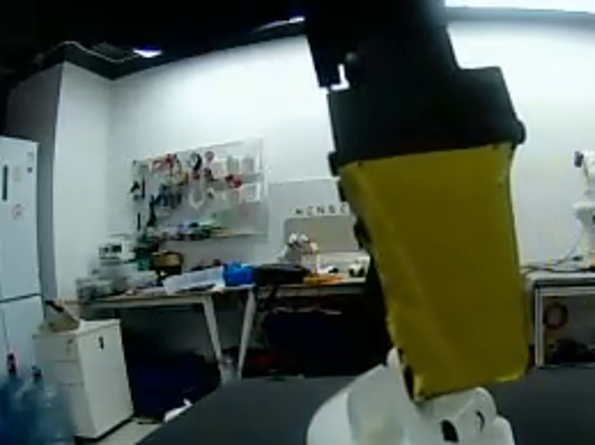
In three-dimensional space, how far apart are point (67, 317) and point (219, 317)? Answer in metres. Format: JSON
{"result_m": 1.06}
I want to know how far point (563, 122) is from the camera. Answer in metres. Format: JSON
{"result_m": 2.75}
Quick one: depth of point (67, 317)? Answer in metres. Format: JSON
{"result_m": 2.54}
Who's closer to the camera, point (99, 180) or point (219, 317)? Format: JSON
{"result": "point (219, 317)"}
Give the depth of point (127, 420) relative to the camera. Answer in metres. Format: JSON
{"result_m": 2.72}
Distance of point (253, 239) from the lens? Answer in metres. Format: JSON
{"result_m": 3.34}
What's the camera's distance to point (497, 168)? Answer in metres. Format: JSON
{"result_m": 0.06}
